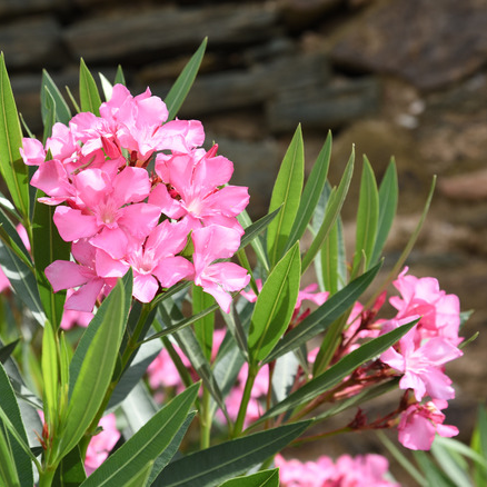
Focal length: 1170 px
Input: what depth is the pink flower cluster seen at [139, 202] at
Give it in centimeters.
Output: It's roughly 54.2 centimeters from the lens.
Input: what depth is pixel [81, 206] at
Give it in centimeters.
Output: It's roughly 53.5 centimeters from the lens.
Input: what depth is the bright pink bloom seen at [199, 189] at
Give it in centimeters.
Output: It's roughly 54.3 centimeters from the lens.
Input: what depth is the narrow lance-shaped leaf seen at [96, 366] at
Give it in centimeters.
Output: It's roughly 48.1 centimeters from the lens.
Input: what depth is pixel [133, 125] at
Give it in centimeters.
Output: It's roughly 55.3 centimeters from the lens.
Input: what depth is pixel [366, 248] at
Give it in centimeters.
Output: It's roughly 68.6 centimeters from the lens.
